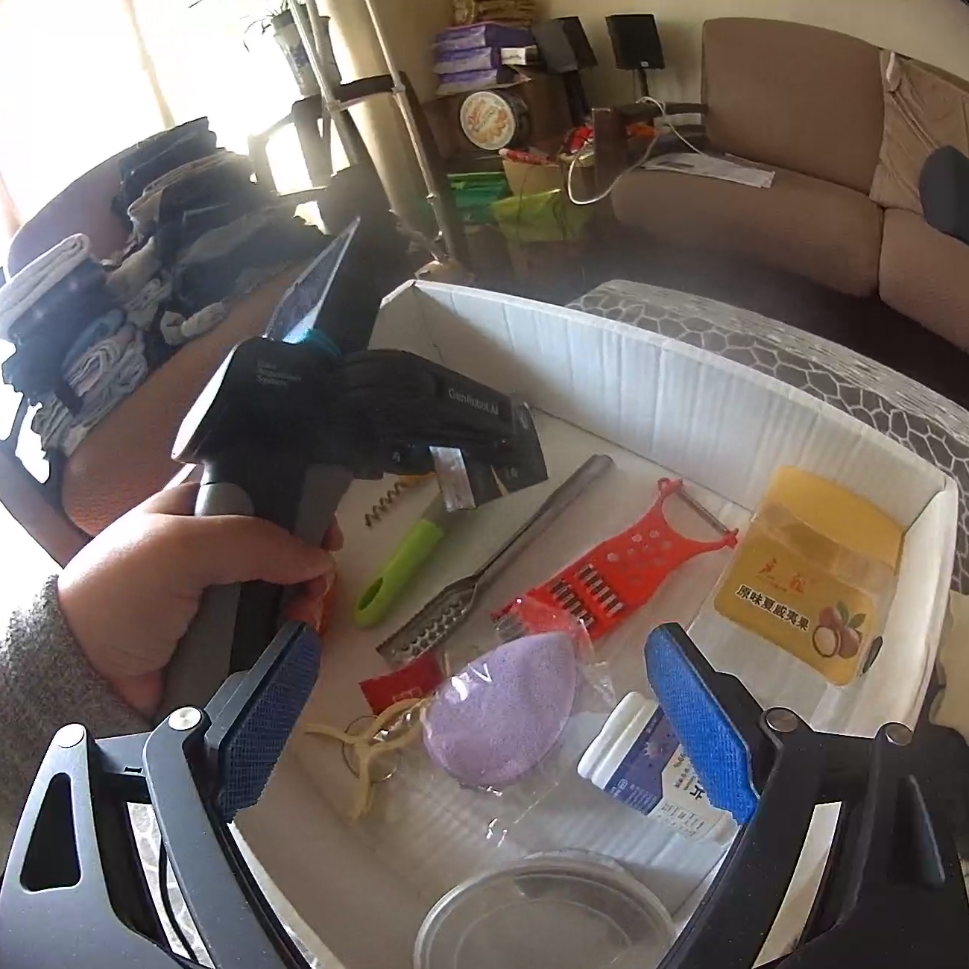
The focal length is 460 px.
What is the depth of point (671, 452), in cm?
27.9
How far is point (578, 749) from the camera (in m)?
0.194
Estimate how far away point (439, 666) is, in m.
0.251
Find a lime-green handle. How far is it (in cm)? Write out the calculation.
Pixel: (423, 536)
Opposite edges: (358, 625), (434, 523)
Apparent size = √((434 − 358)² + (625 − 523)²) = 127 px
Physical size ≈ 8.4 cm
Depth = focal length × physical size / apparent size = 460 × 8.4 / 127 = 30.4 cm
